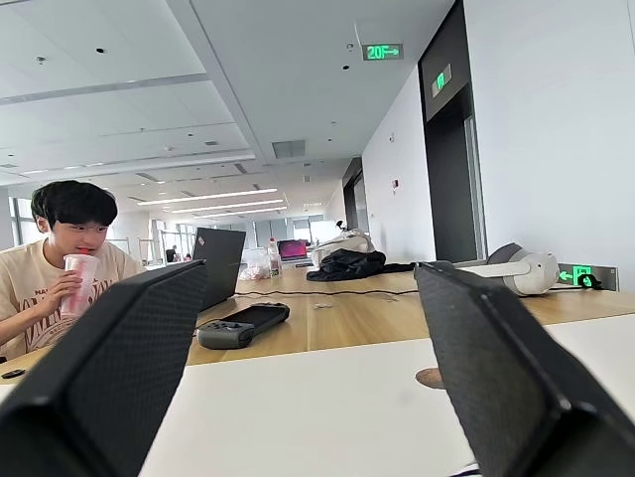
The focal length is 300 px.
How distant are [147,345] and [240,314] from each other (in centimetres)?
56.9

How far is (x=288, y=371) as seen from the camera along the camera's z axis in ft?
1.258

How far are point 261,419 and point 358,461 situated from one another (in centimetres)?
10.5

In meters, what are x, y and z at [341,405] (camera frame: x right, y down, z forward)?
(0.022, 0.146, 0.291)

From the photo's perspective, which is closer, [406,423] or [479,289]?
[479,289]

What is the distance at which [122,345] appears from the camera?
5.8 centimetres

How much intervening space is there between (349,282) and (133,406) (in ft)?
3.271

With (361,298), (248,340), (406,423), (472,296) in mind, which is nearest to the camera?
(472,296)

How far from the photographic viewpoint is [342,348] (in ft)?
1.427

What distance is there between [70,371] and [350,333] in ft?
1.608

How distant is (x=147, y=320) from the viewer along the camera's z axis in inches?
2.59

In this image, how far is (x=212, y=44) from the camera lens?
2.168 meters

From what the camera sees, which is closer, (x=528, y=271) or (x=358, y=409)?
(x=358, y=409)

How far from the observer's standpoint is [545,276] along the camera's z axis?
1.932ft

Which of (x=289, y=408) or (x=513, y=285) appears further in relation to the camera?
(x=513, y=285)

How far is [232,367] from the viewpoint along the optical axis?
1.365 feet

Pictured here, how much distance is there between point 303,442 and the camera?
24.6 cm

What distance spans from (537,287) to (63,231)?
3.788ft

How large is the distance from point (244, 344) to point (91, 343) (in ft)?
1.539

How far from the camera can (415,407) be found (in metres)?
0.274

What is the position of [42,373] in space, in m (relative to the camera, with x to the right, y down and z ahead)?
(-0.044, 0.019, 0.048)

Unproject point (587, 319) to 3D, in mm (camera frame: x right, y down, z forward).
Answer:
(396, 95, 441)

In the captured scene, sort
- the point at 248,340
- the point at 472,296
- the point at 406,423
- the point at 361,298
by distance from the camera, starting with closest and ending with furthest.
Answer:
the point at 472,296 < the point at 406,423 < the point at 248,340 < the point at 361,298
